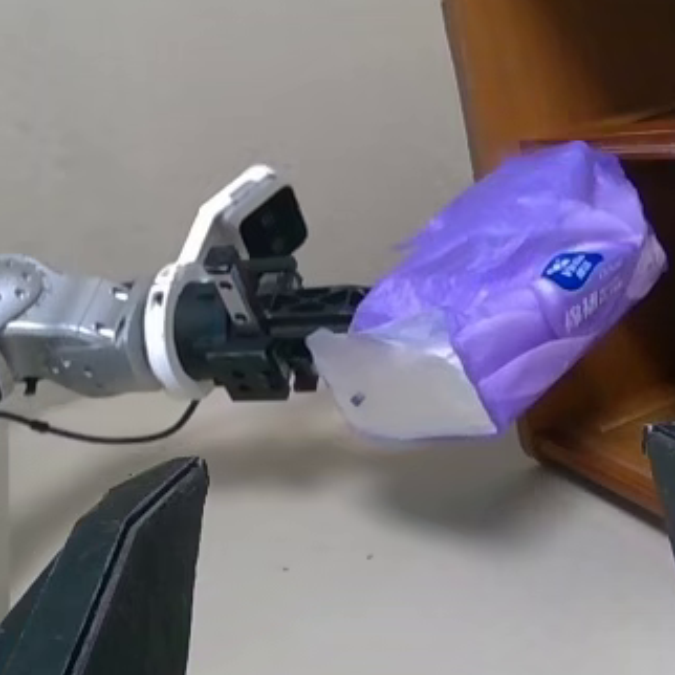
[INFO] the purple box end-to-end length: 15.3 cm.
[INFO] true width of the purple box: 8.4 cm.
